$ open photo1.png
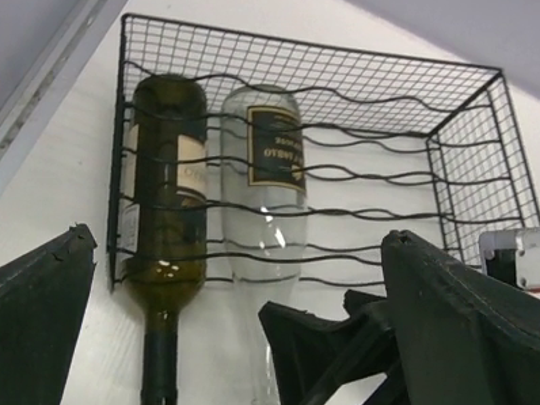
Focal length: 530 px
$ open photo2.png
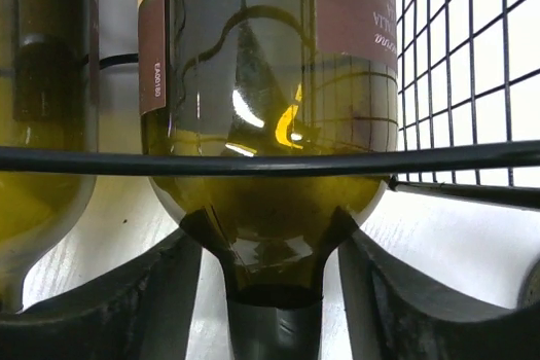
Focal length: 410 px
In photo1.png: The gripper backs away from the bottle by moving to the right.
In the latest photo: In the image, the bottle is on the left.
